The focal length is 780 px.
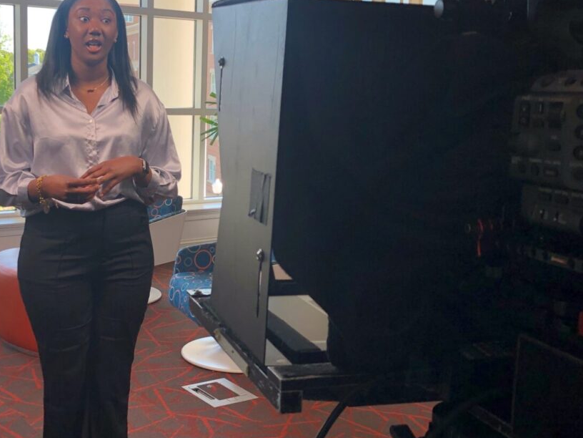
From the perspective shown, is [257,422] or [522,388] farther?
[257,422]

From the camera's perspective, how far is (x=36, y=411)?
119 inches

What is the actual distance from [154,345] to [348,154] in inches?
127

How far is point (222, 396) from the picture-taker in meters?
3.30

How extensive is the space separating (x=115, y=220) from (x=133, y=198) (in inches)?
3.4

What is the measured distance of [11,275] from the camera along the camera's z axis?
3.70 metres

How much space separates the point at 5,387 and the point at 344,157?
2.82 m

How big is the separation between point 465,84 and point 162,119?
1371 millimetres

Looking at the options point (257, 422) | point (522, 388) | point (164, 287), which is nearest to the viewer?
point (522, 388)

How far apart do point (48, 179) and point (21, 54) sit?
146 inches

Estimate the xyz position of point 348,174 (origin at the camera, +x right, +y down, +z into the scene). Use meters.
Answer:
(0.06, -0.05, 0.85)

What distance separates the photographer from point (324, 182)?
33.6 inches

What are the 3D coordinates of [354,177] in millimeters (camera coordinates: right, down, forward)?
(66, -45, 851)

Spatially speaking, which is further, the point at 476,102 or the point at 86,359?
the point at 86,359

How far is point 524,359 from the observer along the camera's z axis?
80 centimetres

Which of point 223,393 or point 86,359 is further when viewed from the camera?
point 223,393

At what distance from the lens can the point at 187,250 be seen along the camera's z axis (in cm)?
393

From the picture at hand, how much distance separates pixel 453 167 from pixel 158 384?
2720 mm

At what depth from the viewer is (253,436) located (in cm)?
295

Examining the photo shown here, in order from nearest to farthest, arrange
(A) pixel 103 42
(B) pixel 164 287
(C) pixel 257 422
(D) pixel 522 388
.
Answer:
(D) pixel 522 388
(A) pixel 103 42
(C) pixel 257 422
(B) pixel 164 287

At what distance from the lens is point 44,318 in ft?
6.30

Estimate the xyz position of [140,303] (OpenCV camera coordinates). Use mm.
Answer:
(-393, 219, 2017)

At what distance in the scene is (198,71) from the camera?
6.09 meters
